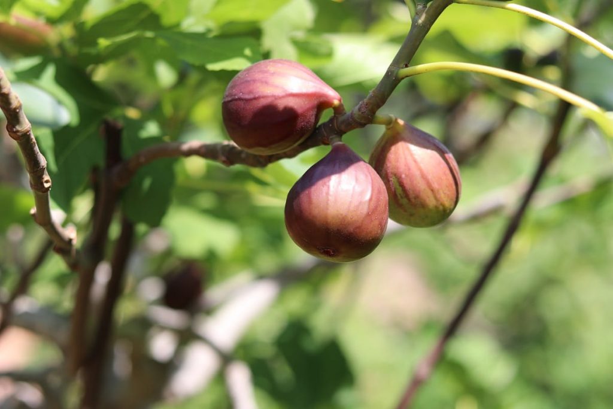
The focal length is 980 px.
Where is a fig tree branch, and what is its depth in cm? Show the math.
Position in the image: (94, 245)
Endpoints: (72, 372), (118, 124)
Size in the image = sqrt((118 - 72)**2 + (372 - 124)**2) = 252 px
Actual size ~ 14.1 cm
Distance = focal length * actual size / size in the image = 980 * 14.1 / 252 = 54.8 cm
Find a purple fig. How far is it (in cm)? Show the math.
Position in the image: (275, 106)
Endpoints: (224, 123), (329, 86)
Size in the image = sqrt((329 - 224)**2 + (123 - 86)**2) = 111 px
Actual size ~ 4.6 cm
Distance = focal length * actual size / size in the image = 980 * 4.6 / 111 = 40.6 cm
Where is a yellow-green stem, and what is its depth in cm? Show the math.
Position in the image: (503, 75)
Endpoints: (401, 69), (604, 111)
Size in the image = sqrt((604 - 401)**2 + (111 - 69)**2) = 207 px
Actual size ~ 8.3 cm
Distance = focal length * actual size / size in the image = 980 * 8.3 / 207 = 39.3 cm
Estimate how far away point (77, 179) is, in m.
0.482
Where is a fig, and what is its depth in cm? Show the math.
Position in the image: (337, 207)
Endpoints: (328, 258), (349, 148)
Size in the image = sqrt((349 - 328)**2 + (258 - 148)**2) = 112 px
Actual size ~ 4.6 cm
Distance = focal length * actual size / size in the image = 980 * 4.6 / 112 = 40.2 cm
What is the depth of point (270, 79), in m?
0.405
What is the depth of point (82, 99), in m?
0.506
